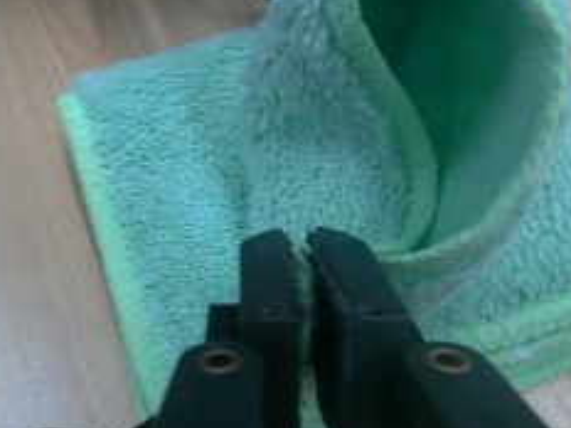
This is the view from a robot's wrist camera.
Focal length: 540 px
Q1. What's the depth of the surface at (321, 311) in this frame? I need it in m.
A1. 0.086 metres

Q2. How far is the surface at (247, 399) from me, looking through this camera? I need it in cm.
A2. 6.3 centimetres

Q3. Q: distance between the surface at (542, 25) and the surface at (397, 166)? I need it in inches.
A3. 1.3 inches

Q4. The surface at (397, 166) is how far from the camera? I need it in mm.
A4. 107 millimetres

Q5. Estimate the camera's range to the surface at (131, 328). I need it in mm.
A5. 124 millimetres

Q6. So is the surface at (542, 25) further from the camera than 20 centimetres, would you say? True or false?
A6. false

